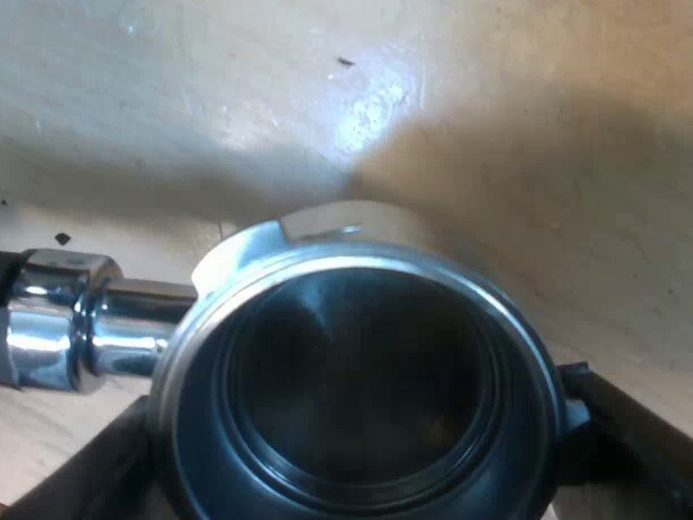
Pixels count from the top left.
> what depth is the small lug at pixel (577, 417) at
98 millimeters
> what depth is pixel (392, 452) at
128 millimeters
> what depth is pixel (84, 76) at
182 millimeters
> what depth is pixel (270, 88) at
174 millimeters
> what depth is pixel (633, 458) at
83 millimeters
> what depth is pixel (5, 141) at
191 millimeters
